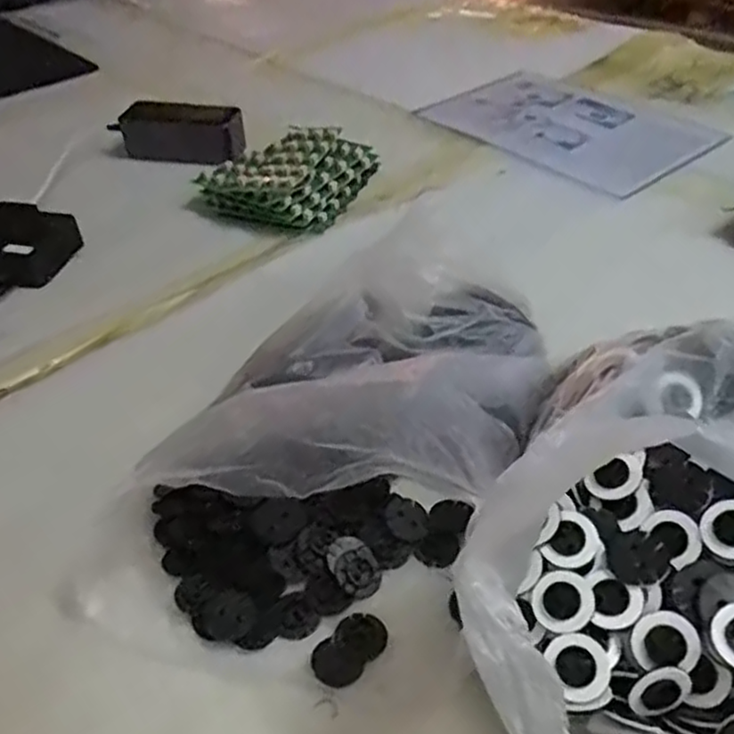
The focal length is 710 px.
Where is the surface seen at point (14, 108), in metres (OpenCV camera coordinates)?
(-0.449, -0.330, 0.898)

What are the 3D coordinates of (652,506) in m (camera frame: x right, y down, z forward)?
(0.135, 0.066, 0.333)

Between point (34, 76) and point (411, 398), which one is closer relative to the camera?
point (411, 398)

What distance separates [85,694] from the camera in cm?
35.8

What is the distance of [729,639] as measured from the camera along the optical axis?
28.9 cm

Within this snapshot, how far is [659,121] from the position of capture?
0.817 metres

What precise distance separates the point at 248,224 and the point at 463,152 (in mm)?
260

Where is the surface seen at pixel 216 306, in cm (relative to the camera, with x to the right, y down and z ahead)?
(-13.0, -5.2, 61.1)

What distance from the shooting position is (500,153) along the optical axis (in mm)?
774

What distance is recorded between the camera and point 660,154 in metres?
0.756

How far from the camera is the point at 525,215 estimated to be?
67.5 cm

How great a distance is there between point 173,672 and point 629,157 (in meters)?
0.670

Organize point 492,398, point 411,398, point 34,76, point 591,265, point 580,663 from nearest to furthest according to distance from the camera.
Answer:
point 580,663 → point 411,398 → point 492,398 → point 591,265 → point 34,76

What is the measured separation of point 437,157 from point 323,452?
0.504 m

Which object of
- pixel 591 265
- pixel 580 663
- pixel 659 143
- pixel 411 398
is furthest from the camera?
pixel 659 143

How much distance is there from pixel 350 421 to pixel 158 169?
521 mm

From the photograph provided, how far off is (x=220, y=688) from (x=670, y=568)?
22.4cm

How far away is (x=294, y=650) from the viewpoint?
363 mm

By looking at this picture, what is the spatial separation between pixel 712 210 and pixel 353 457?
522 mm

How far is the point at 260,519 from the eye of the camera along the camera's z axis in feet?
1.329

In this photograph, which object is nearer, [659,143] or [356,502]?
[356,502]

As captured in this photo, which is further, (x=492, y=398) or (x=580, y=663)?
(x=492, y=398)

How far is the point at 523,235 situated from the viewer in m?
0.645
